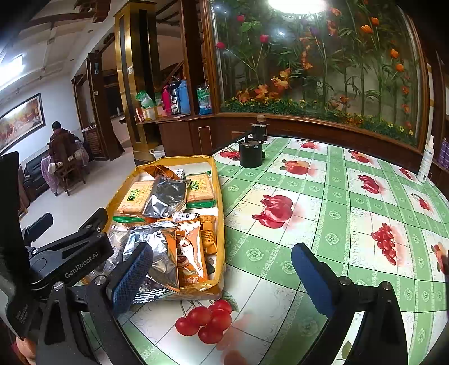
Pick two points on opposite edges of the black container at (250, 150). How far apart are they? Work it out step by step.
Physical size ≈ 5.5 cm
Edge pixels: (239, 153), (262, 152)
Apparent size = √((262 − 239)² + (153 − 152)²) = 23 px
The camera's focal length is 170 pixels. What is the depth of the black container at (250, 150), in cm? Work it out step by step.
Distance from the camera = focal length × physical size ÷ apparent size = 170 × 5.5 ÷ 23 = 40.7 cm
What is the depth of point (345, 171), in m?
0.37
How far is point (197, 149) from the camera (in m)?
1.55
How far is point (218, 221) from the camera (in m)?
0.21
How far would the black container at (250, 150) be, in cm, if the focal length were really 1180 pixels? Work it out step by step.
Distance from the camera = focal length × physical size ÷ apparent size = 1180 × 5.5 ÷ 23 = 282.2 cm
